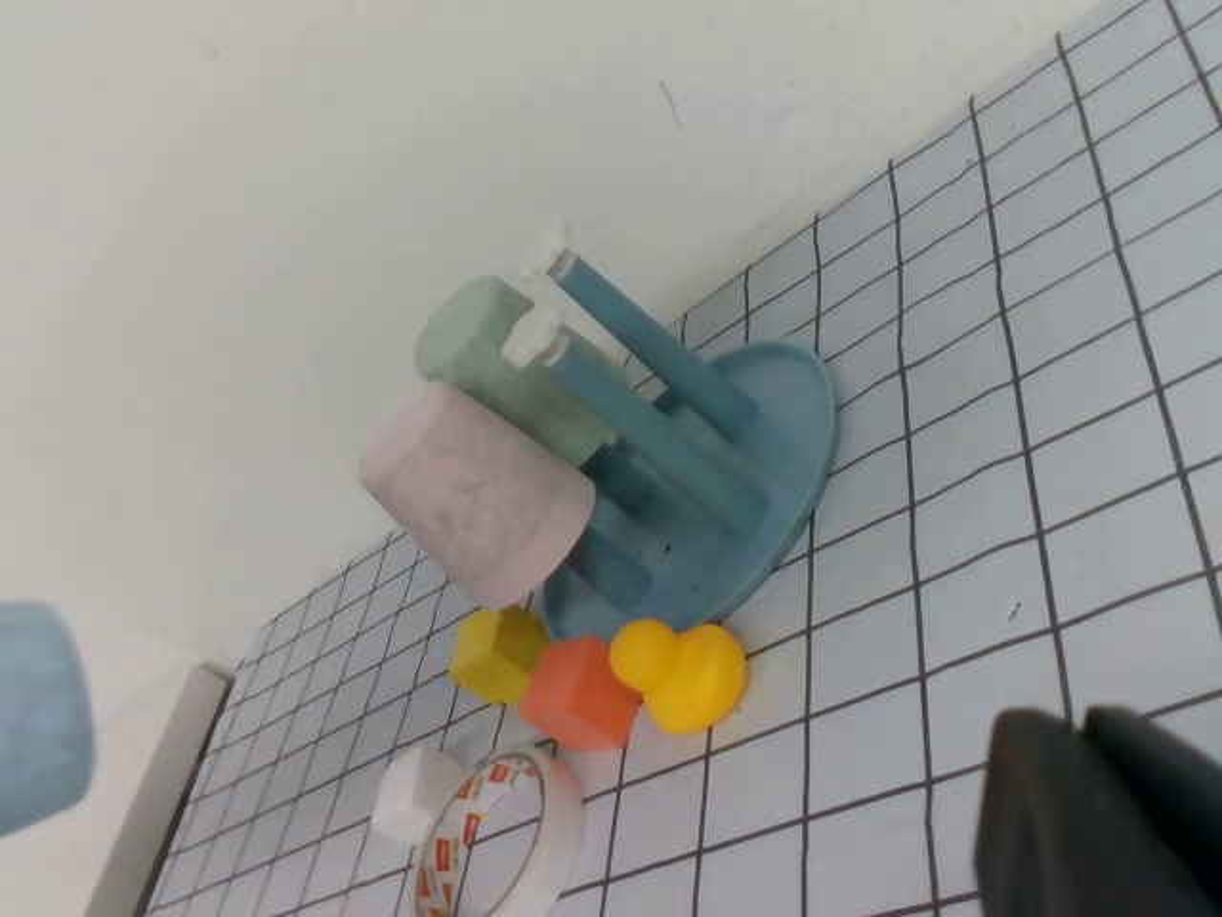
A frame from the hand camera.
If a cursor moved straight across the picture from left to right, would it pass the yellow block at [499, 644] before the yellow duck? yes
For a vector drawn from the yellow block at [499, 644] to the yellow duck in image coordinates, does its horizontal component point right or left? right
